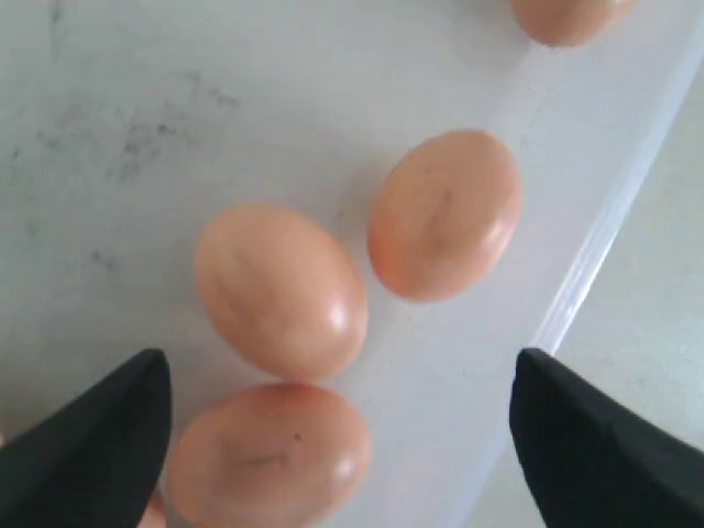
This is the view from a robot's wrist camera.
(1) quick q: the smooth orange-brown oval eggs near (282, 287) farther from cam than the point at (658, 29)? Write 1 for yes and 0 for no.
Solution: 0
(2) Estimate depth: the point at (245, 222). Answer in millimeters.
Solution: 142 mm
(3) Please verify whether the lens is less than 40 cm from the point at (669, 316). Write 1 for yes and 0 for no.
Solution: 1
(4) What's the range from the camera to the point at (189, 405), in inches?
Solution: 7.0 in
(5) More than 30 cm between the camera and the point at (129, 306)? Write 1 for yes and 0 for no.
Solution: 0
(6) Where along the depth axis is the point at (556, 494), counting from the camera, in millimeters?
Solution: 102 mm
